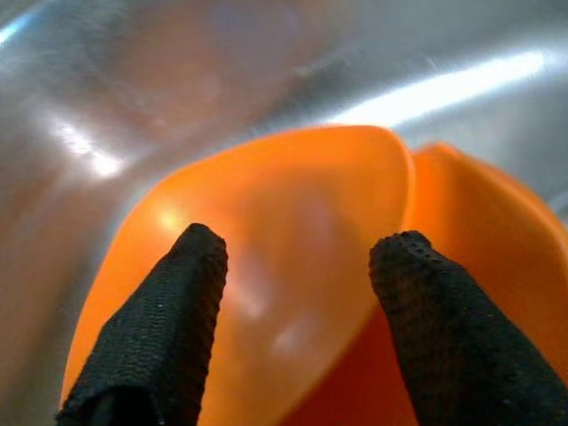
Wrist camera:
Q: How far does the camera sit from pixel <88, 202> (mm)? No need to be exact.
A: 264
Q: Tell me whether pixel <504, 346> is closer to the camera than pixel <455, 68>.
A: yes
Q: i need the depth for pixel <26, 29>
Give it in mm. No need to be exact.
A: 218
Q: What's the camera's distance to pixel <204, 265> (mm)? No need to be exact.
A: 81
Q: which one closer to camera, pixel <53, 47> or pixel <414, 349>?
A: pixel <414, 349>
